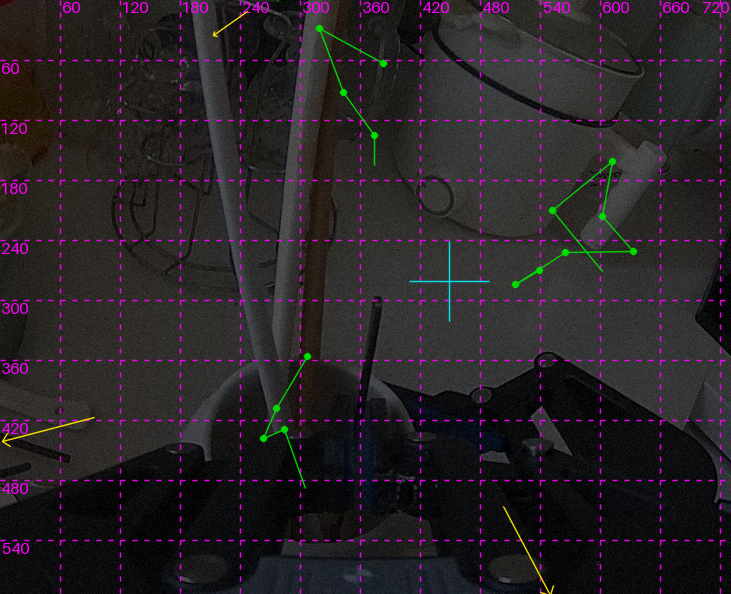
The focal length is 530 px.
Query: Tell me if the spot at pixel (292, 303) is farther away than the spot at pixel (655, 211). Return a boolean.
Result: False
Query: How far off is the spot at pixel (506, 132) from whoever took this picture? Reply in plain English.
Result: I'd say 37.3 cm.
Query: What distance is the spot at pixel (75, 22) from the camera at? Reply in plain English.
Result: Somewhere near 31.7 cm.
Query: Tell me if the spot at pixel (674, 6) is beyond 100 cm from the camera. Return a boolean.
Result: False
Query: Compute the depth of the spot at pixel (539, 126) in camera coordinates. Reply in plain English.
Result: 36.3 cm or so.
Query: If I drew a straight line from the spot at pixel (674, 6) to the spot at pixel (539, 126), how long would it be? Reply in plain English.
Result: Around 42.4 cm.
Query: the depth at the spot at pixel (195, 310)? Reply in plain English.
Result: Estimated at 32.6 cm.
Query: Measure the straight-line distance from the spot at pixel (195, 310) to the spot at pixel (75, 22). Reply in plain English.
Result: About 23.8 cm.
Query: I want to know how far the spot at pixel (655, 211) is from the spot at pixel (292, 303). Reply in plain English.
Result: The distance is about 58.8 cm.
